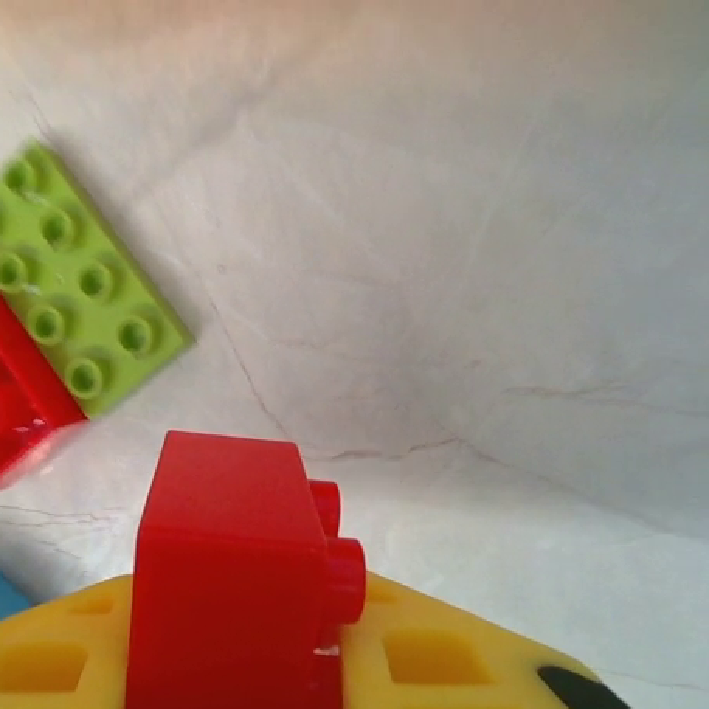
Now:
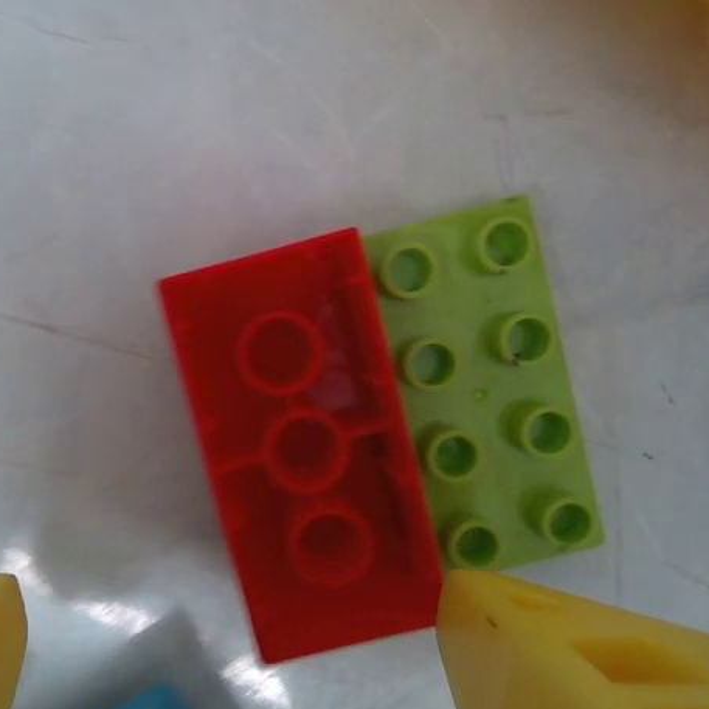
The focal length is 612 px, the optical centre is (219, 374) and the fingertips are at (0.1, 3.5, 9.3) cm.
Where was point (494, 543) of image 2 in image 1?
[95, 373]
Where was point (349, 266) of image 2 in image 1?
out of view
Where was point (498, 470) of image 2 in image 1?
[81, 321]
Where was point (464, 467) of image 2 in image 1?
[55, 329]
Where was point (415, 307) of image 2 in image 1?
out of view
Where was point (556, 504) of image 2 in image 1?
[116, 326]
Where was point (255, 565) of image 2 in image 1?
out of view
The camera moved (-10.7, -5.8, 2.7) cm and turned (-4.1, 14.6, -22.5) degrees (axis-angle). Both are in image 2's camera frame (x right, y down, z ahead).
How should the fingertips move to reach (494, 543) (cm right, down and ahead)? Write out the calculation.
In image 1: (95, 373)
Lens distortion: small
Corrected for the turn = (95, 373) rotated by (4.1, -14.6, 22.5) degrees = (-57, 244)
Disparity in x = -57 - 494 = -551 px
Pixels from centre = -57 - 219 = -276 px
Depth = (focal length * move right - pixels from centre * move ahead) / disparity = (612 * (-10.7) - (-276) * 2.7) / (-551) = (-6548.4 - (-745.2)) / (-551) = -5803.2 / (-551) = 10.5 cm
Right of the camera = (x - centre x) * depth / focal length = (494 - 219) * 10.5 / 612 = 4.7 cm
Down from the camera = (y - centre y) * depth / focal length = (543 - 374) * 10.5 / 612 = 2.9 cm
Offset = (right, down, depth) - fingertips = (4.7, 2.9, 10.5) - (0.1, 3.5, 9.3) = (4.6, -0.6, 1.2) cm
Is that point where the fingertips would close? maybe
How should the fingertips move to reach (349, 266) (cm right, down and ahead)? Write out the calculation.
In image 1: out of view, so can't triangulate
Estimated depth ~ 9.2 cm
Right of the camera = (x - centre x) * depth / focal length = (349 - 219) * 9.2 / 612 = 2.0 cm
Down from the camera = (y - centre y) * depth / focal length = (266 - 374) * 9.2 / 612 = -1.6 cm
Offset = (right, down, depth) - fingertips = (2.0, -1.6, 9.2) - (0.1, 3.5, 9.3) = (1.9, -5.1, -0.1) cm
Is that point where the fingertips would close? no
